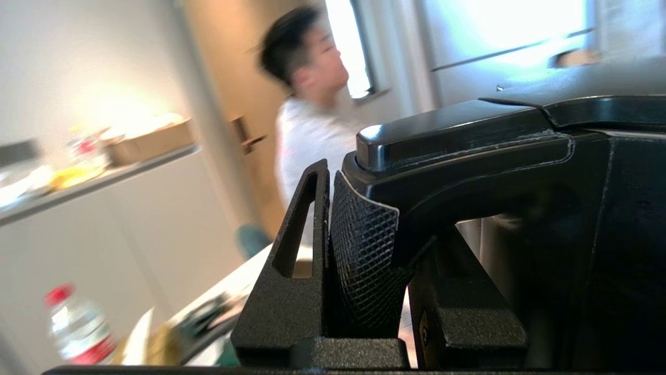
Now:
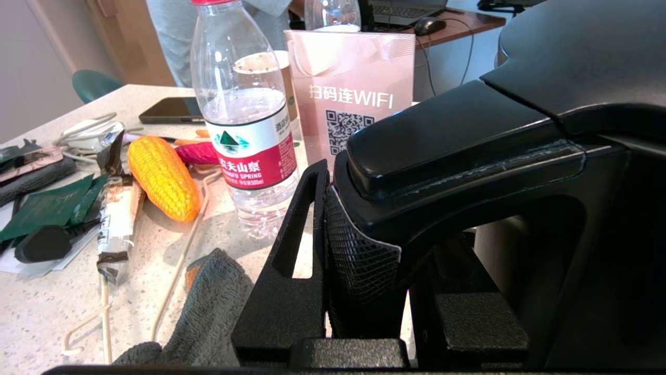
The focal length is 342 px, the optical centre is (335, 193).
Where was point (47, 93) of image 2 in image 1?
[209, 232]
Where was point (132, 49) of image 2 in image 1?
[265, 190]
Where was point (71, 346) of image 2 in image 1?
out of view
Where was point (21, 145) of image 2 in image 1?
[214, 297]
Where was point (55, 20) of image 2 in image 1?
[219, 180]
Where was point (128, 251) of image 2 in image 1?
out of view
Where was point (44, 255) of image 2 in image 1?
out of view
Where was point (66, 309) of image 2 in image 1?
out of view
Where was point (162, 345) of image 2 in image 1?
out of view
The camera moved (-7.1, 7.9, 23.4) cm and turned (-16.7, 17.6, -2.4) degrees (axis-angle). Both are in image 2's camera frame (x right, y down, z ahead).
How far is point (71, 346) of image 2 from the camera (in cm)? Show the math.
In image 1: out of view, so can't triangulate
Depth by eye: about 24.1 cm
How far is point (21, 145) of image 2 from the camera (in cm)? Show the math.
In image 1: (214, 297)
Lens distortion: too large to triangulate
Depth by eye: about 50.7 cm
